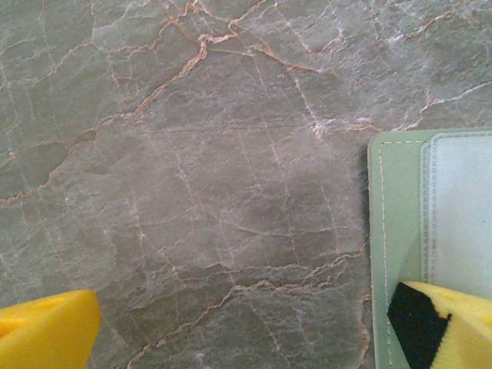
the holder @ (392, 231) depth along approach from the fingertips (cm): 1.2
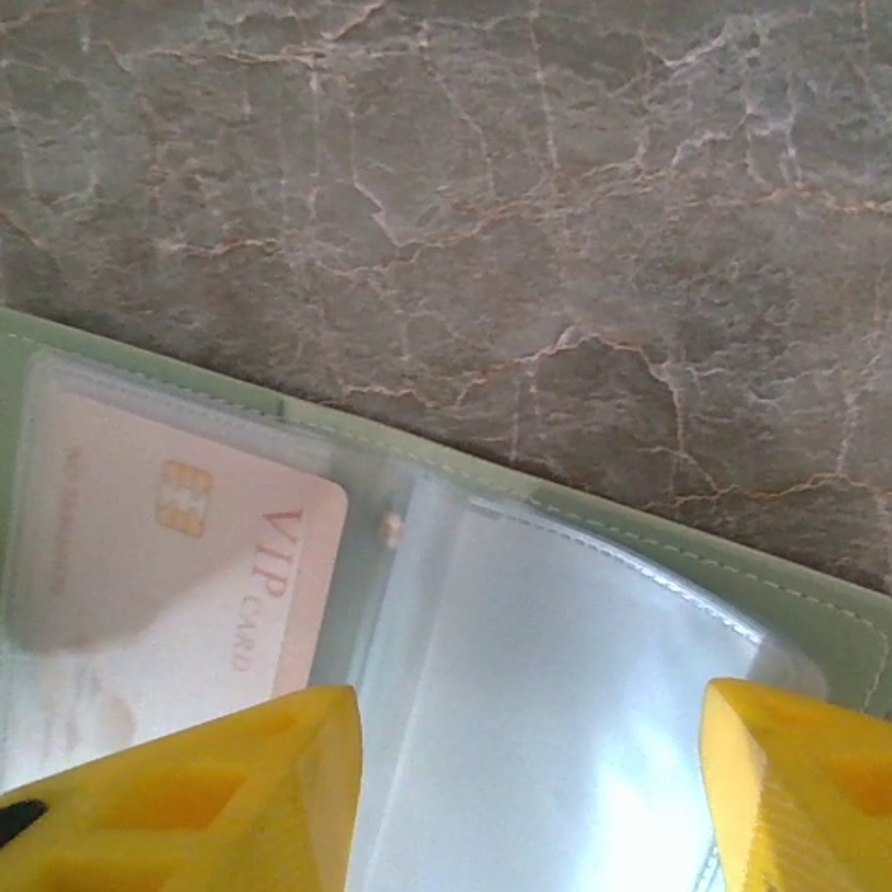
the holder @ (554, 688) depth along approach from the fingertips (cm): 1.9
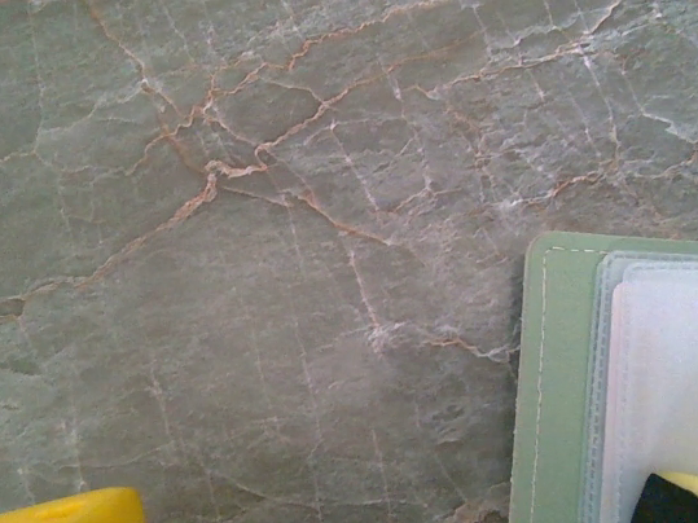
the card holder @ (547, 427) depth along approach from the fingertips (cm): 1.4
